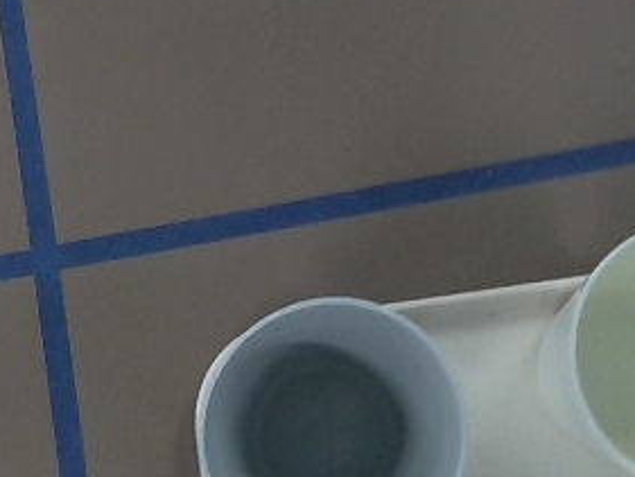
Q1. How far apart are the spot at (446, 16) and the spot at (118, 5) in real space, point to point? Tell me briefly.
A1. Close to 0.120 meters.

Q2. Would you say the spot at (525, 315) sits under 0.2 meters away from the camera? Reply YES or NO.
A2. NO

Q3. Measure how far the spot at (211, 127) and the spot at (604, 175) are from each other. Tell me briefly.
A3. Just about 0.140 meters.

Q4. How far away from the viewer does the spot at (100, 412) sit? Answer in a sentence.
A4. Its depth is about 0.360 meters.

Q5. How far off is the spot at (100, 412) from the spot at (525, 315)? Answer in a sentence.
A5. It comes to 0.150 meters.

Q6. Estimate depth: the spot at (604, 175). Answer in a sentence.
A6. The camera is 0.375 meters from the spot at (604, 175).

